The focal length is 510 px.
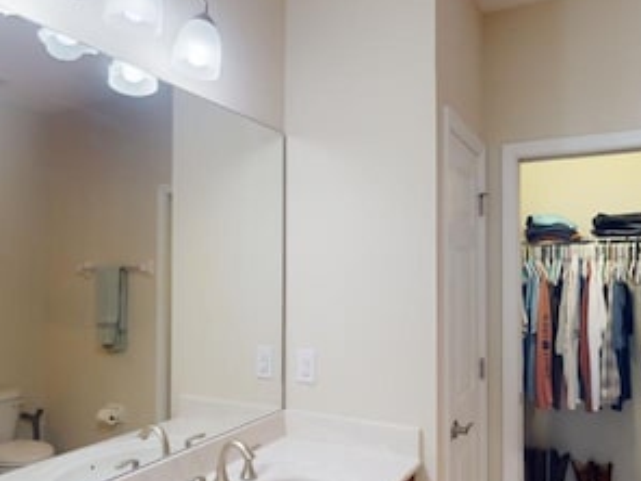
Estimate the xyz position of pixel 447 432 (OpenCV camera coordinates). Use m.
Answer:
(0.43, 0.64, 1.67)

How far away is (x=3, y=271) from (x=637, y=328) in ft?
9.73

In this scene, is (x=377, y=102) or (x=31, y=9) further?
(x=377, y=102)

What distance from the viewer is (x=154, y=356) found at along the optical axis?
1.48 metres

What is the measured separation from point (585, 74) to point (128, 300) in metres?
1.98

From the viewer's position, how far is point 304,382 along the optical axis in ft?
5.97

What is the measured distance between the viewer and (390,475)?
1.48m

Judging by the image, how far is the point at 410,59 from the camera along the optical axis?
1689mm

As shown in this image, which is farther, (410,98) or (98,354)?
(410,98)

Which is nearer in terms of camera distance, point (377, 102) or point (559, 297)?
point (377, 102)

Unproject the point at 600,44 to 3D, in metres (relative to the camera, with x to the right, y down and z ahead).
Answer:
(1.17, -0.81, 2.11)

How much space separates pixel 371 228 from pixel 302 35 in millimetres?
767

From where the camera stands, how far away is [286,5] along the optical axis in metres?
1.95

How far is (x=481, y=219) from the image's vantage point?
2231mm

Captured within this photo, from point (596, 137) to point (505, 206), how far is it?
453mm

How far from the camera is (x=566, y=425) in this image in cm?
312

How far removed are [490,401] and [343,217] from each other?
113cm

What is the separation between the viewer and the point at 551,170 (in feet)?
10.8

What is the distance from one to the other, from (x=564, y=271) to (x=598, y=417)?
0.99 m

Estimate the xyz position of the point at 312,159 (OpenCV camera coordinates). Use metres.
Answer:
(-0.02, -0.29, 1.86)

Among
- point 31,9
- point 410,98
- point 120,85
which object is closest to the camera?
point 31,9

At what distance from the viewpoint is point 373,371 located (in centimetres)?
170

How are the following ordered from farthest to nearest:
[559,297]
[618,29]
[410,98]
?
[559,297] > [618,29] > [410,98]
